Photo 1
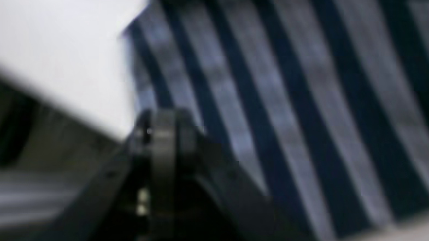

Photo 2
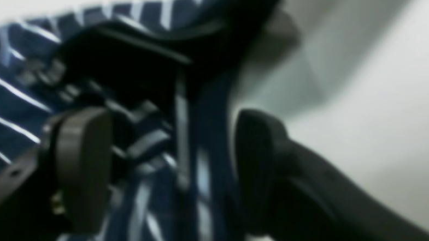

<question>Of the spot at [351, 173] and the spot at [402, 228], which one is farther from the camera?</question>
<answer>The spot at [351, 173]</answer>
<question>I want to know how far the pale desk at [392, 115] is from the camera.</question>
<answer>About 16.7 centimetres</answer>
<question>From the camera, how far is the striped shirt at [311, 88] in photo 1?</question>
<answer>About 18.4 centimetres</answer>
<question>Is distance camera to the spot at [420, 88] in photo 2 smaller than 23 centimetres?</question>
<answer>Yes</answer>
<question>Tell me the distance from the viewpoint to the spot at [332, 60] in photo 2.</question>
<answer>About 18.1 centimetres</answer>
